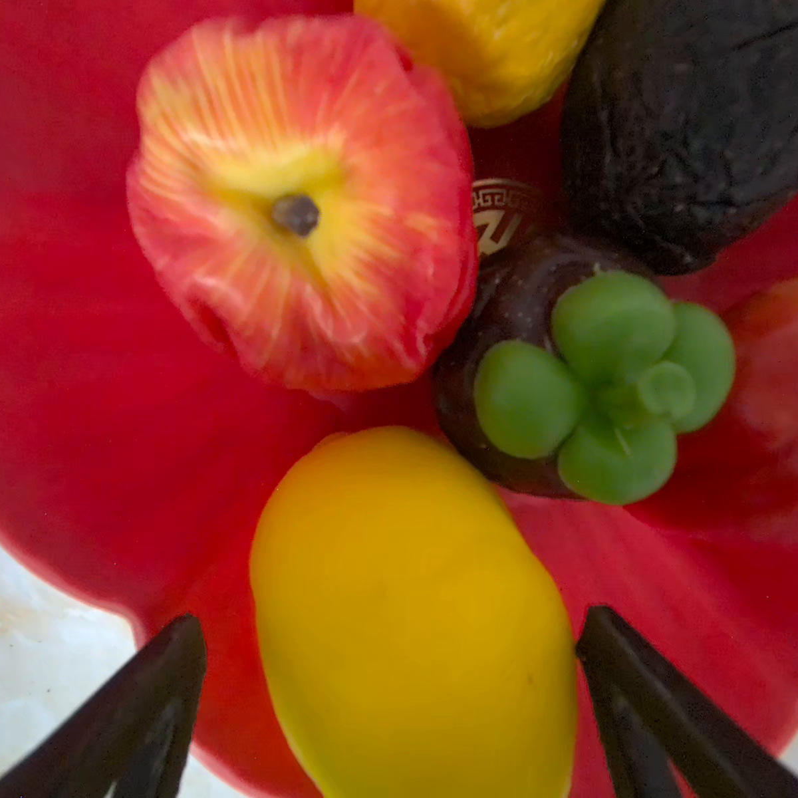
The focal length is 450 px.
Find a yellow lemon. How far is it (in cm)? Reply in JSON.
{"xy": [416, 638], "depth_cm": 7.7}
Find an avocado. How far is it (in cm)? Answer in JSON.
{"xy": [713, 95], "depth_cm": 8.3}
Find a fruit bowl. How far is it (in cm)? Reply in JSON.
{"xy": [119, 450], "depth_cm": 10.4}
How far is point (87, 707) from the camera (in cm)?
6.9
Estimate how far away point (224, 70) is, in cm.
6.4
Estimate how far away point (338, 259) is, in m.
0.070
